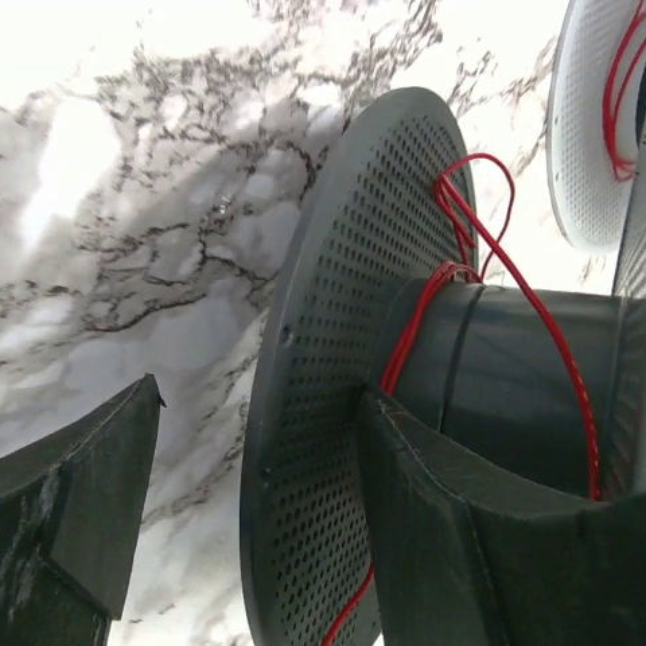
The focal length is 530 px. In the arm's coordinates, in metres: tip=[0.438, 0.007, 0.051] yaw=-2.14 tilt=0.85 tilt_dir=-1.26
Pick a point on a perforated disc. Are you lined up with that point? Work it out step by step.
Perforated disc: at (373, 232)
Where the gripper would land if lowered straight down: (254, 395)
Error right in the picture ≈ 0.034 m
Error up in the picture ≈ 0.045 m
Picture right, in the arm's axes = (cos(yaw), sin(yaw)) = (cos(-2.14), sin(-2.14)) = (-0.539, -0.842)
Picture up, in the arm's axes = (-sin(yaw), cos(yaw)) = (0.842, -0.539)
Move = error right × picture right + error up × picture up = 0.034 × (-0.539, -0.842) + 0.045 × (0.842, -0.539) = (0.020, -0.053) m
New position = tip + move = (0.438, 0.007) + (0.020, -0.053) = (0.458, -0.046) m
Distance to move = √(0.020² + (-0.053)²) = 0.057 m
Lined up (within 0.02 m)? 0.057 ≥ 0.02, so no
